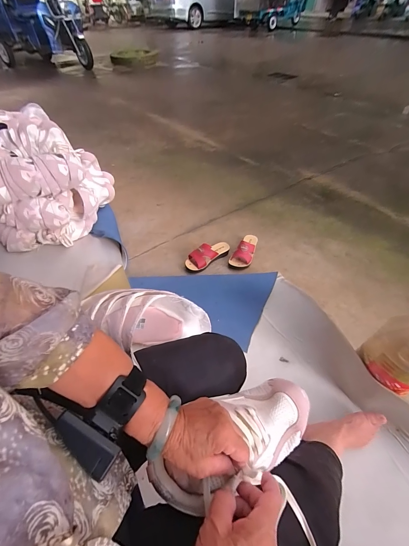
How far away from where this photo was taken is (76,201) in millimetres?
1102

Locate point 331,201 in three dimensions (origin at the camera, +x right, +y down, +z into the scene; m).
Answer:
(0.759, -0.432, 1.541)

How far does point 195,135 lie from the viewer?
2.225 metres

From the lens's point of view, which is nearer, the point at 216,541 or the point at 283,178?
the point at 216,541

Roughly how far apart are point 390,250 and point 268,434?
123.6 cm

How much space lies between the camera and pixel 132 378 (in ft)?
0.893

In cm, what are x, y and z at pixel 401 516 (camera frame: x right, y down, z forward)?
(43.5, 53.9, 57.5)

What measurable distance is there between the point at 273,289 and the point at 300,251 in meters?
0.364

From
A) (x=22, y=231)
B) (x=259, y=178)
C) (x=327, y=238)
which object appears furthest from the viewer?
(x=259, y=178)

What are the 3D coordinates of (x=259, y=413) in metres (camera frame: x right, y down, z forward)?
(0.076, 0.192, 0.352)

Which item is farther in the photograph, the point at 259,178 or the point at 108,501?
the point at 259,178

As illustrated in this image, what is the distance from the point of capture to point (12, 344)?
21.7cm

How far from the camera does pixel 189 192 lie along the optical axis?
4.908ft

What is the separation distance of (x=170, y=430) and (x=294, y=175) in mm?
1739

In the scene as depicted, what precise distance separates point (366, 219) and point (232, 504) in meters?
1.531

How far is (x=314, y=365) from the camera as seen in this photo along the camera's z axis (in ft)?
2.468

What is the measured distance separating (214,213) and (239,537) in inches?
49.27

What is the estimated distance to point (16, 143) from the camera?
3.418 ft

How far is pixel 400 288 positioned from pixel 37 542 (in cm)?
124.5

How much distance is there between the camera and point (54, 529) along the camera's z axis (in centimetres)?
15.9

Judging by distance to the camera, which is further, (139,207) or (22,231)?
(139,207)

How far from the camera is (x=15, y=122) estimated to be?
103.7 centimetres

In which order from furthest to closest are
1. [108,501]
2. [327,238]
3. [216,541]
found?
[327,238], [108,501], [216,541]
